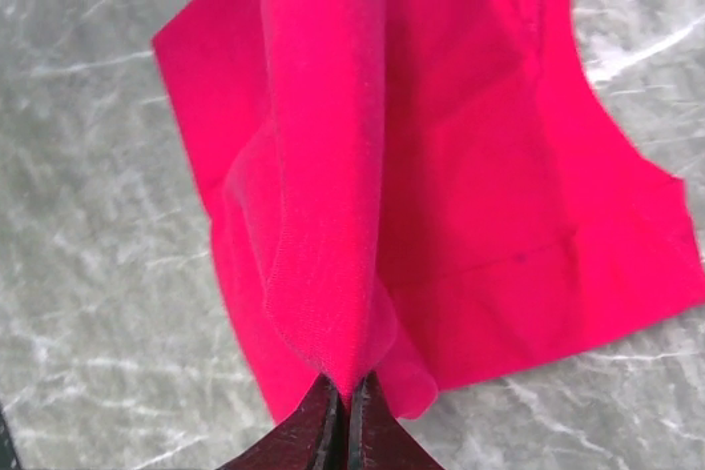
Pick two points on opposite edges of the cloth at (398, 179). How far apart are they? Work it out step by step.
True size ≈ 23.9 cm
Opposite edges: (212, 234), (610, 118)
Apparent size = √((610 - 212)² + (234 - 118)²) = 415 px
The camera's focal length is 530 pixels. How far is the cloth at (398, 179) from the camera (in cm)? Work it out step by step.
Distance from the camera = focal length · true size / apparent size = 530 · 23.9 / 415 = 30.5 cm
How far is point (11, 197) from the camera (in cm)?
36.4
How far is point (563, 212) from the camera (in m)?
0.277
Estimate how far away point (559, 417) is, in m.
0.293
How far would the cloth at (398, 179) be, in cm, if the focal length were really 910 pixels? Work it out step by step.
Distance from the camera = focal length · true size / apparent size = 910 · 23.9 / 415 = 52.4 cm
